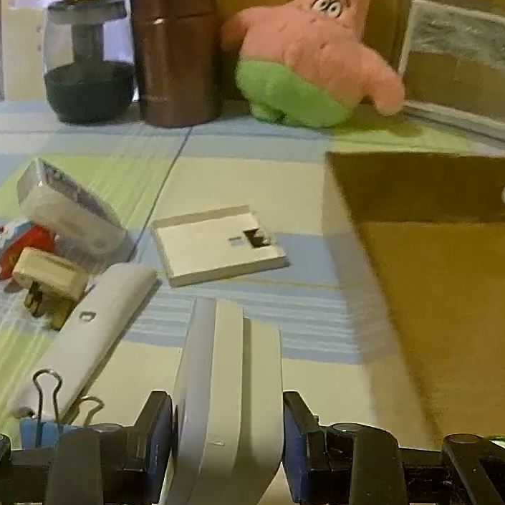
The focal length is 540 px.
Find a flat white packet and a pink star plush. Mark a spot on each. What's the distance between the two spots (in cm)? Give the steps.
Flat white packet: pixel (219, 246), depth ≈ 41.3 cm
Pink star plush: pixel (312, 60), depth ≈ 55.2 cm
Gap in the image plane ≈ 23.7 cm
Depth gap = 55.2 − 41.3 = 13.9 cm
Total distance = √(gap in the image plane² + depth gap²) = √(23.7² + 13.9²) = 27.5 cm
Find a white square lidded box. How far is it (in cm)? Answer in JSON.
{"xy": [223, 397], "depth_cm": 12.1}
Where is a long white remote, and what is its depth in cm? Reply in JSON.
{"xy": [97, 332], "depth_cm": 31.9}
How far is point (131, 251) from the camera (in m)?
0.416
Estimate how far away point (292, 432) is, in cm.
11.3
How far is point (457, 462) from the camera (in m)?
0.080
